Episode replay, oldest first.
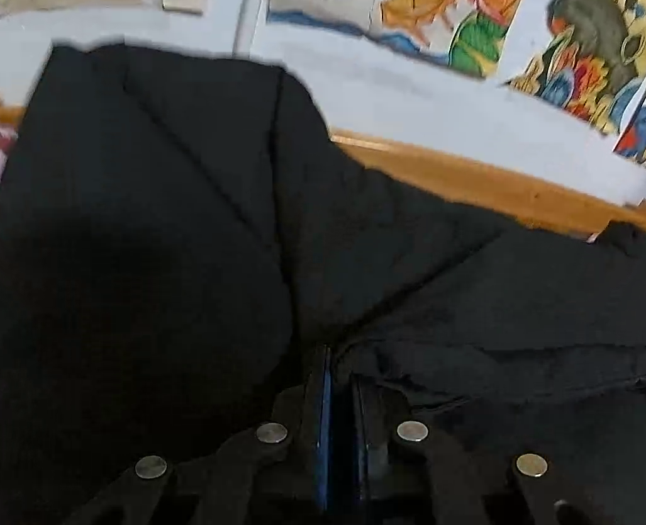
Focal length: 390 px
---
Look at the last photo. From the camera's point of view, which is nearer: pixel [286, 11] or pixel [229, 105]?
pixel [229, 105]
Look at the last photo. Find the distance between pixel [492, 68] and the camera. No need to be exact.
367 mm
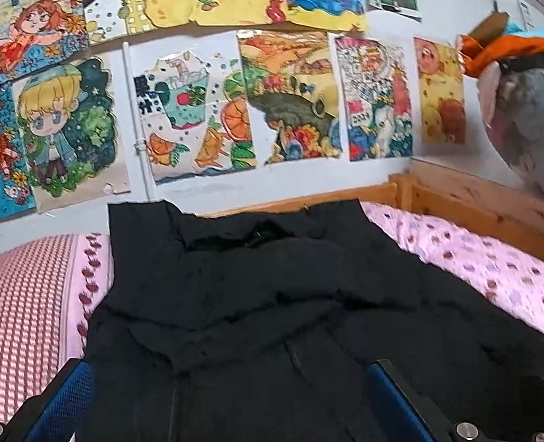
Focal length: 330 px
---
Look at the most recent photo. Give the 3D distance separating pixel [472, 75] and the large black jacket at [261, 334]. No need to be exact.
724 mm
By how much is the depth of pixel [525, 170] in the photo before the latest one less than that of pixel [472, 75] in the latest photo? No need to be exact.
127 mm
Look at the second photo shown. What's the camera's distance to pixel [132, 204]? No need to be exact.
534 mm
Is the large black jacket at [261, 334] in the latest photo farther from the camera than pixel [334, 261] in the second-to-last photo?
yes
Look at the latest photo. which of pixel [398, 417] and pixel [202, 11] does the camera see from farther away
pixel [202, 11]
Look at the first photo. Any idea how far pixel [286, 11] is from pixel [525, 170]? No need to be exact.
370 mm
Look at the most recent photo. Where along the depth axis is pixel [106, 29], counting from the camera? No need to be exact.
590 mm
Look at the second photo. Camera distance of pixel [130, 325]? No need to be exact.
329 mm
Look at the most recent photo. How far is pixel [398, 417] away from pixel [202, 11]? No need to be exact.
831 mm
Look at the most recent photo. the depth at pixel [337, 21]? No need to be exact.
776 mm
